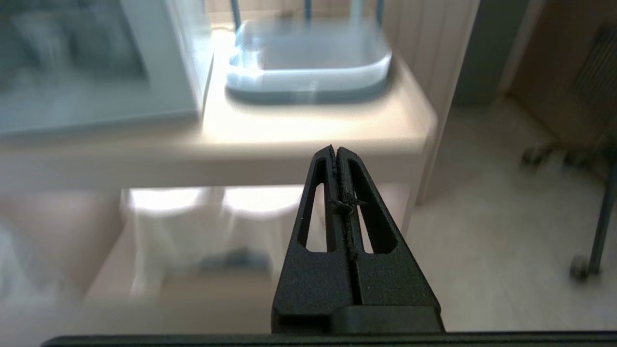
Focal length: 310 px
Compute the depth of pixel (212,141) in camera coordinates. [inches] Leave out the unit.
20.4

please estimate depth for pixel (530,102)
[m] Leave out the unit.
2.133

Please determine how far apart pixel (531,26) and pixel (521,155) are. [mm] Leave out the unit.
886

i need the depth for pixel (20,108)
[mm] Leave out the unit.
503

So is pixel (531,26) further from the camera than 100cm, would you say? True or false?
True.

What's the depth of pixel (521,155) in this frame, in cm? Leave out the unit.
180.9

